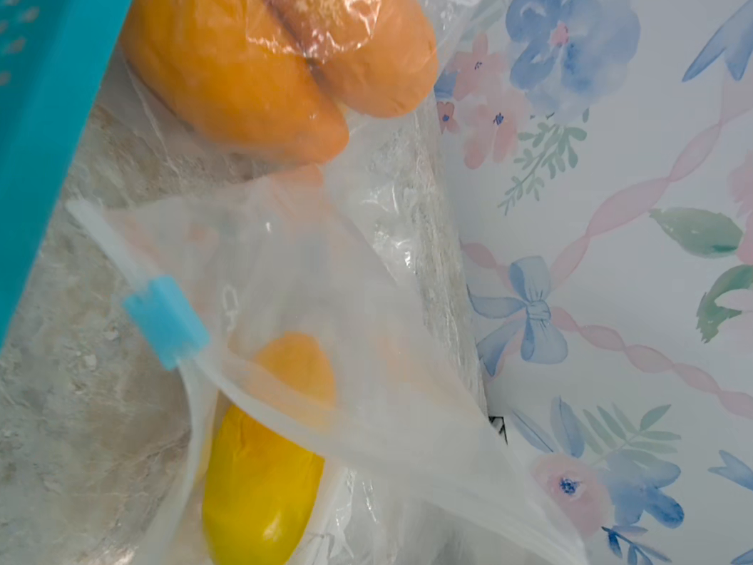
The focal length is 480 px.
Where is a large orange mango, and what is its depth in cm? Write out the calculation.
Location: (210, 50)
Opposite edges: (163, 100), (277, 20)
Size in the image = √((277 - 163)² + (100 - 20)²) = 139 px
Physical size ≈ 6.4 cm
Depth = focal length × physical size / size in the image = 480 × 6.4 / 139 = 22.1 cm
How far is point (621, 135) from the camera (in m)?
0.548
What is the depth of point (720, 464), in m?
0.591
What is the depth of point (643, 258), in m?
0.570
